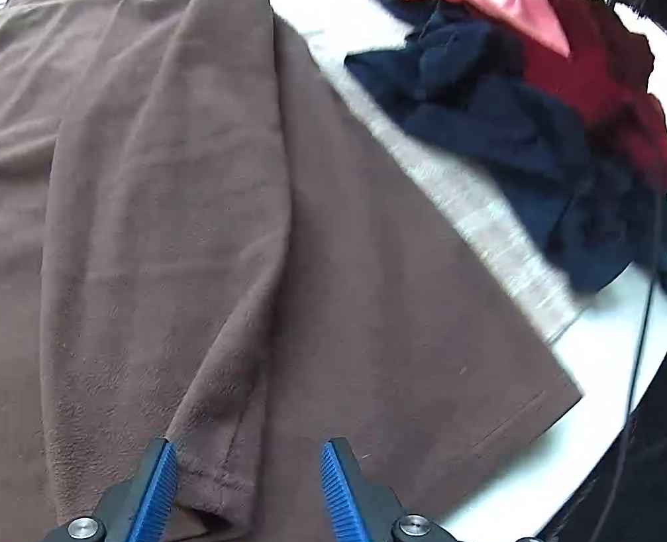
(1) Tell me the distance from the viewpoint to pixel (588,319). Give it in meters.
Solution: Around 0.252 m
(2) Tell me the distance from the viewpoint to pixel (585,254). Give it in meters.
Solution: Around 0.242 m
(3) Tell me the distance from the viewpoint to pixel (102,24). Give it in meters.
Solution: Around 0.270 m
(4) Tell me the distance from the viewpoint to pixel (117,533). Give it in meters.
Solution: Around 0.058 m
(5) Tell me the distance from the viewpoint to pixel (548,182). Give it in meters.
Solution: Around 0.243 m
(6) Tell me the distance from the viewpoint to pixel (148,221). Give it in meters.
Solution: Around 0.183 m
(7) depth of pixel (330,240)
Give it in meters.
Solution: Around 0.212 m
